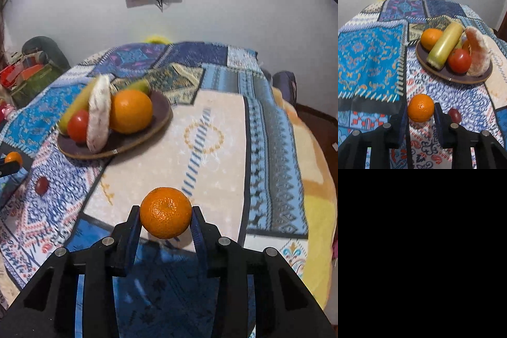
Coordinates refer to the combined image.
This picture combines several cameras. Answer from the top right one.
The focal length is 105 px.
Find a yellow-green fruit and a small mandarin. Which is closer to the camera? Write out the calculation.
Yellow-green fruit: pixel (445, 45), depth ≈ 19.1 cm
Small mandarin: pixel (420, 110), depth ≈ 10.6 cm
Depths: 10.6 < 19.1
Answer: small mandarin
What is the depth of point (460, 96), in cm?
18.9
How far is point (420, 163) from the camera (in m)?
0.112
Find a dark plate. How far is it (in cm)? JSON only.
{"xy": [455, 76], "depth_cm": 19.9}
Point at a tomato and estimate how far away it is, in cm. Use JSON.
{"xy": [460, 61], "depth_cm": 18.2}
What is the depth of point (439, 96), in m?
0.185
